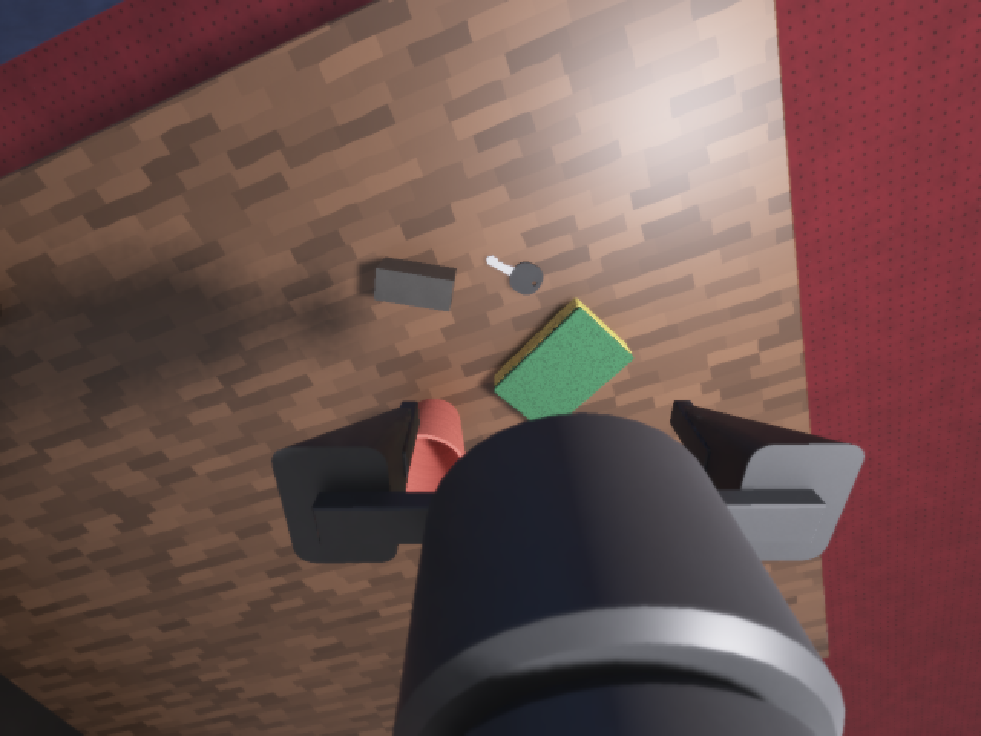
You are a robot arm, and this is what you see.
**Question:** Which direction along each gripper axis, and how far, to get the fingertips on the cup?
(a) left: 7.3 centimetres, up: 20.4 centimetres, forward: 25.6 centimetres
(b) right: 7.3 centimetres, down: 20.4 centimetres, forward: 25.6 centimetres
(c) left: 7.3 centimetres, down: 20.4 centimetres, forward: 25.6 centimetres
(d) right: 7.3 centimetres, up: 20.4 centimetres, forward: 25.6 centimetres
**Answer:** (c)

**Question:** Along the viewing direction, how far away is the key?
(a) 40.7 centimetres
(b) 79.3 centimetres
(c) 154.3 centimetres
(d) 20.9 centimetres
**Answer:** (a)

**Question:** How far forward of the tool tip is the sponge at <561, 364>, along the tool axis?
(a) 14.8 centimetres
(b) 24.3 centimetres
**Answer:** (b)

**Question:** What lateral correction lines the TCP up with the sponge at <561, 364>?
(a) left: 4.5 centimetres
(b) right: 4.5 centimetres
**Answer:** (b)

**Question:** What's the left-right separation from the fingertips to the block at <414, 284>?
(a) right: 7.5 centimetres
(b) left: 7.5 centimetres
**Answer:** (b)

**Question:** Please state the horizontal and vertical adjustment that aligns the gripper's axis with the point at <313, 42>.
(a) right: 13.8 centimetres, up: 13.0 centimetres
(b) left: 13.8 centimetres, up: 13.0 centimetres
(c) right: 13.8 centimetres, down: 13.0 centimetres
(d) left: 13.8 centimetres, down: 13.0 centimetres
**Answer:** (b)

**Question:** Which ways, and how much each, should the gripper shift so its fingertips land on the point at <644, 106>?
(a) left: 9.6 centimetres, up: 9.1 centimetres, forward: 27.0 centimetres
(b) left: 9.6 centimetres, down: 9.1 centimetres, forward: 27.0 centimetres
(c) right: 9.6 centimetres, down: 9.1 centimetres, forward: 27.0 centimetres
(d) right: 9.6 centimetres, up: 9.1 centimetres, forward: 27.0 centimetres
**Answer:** (d)

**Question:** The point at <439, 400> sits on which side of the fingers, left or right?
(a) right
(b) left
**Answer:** (b)

